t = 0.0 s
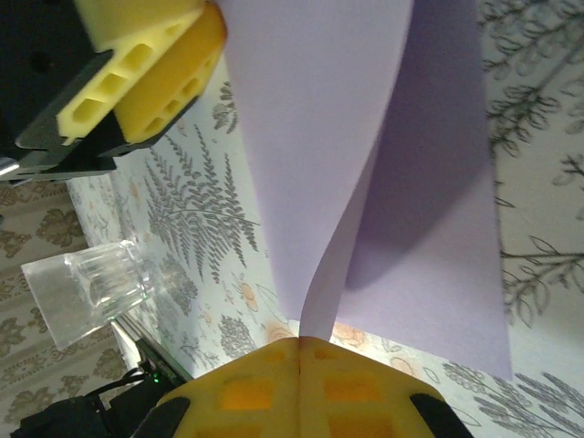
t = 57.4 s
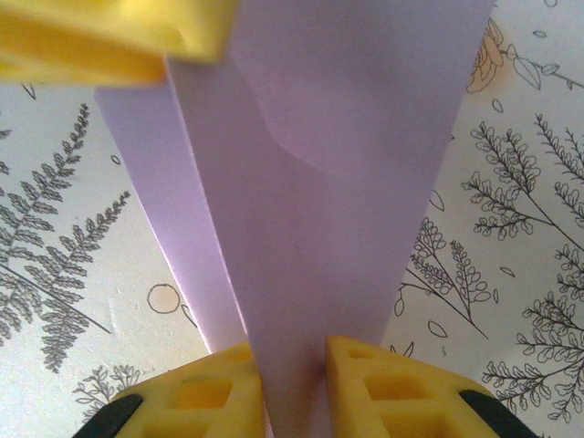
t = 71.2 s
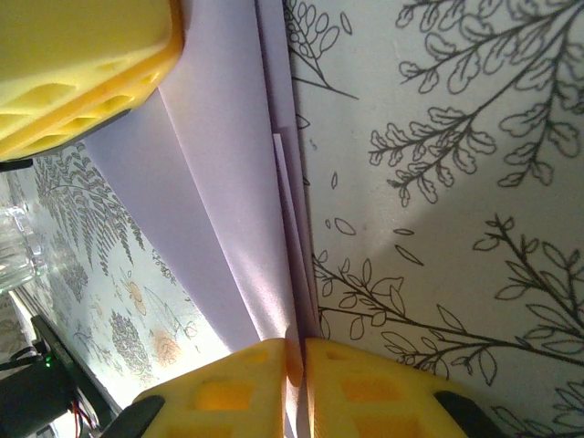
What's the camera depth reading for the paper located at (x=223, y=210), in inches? 3.7 inches.
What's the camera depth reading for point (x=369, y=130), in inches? 2.5 inches.
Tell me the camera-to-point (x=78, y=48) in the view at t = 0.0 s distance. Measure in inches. 3.7 inches.
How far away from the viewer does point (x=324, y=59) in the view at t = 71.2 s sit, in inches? 2.5 inches.
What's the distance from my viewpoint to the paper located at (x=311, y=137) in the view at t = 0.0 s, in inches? 4.9 inches.
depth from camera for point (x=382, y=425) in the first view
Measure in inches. 2.3 inches.
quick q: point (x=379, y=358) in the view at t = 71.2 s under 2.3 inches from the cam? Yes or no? No.
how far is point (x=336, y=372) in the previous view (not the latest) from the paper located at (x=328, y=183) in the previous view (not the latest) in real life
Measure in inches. 1.9 inches.
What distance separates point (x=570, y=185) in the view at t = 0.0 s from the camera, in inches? 2.9 inches.
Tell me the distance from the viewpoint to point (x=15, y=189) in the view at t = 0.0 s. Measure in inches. 21.4 inches.
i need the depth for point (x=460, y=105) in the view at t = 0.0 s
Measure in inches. 3.3 inches.
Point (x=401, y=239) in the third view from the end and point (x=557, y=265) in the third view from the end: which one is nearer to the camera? Point (x=557, y=265) in the third view from the end.
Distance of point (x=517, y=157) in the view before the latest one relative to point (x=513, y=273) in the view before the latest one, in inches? 1.4 inches.
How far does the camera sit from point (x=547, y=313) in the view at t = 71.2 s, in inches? 2.1 inches.
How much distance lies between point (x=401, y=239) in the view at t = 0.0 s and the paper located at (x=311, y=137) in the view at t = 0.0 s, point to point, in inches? 1.8 inches.
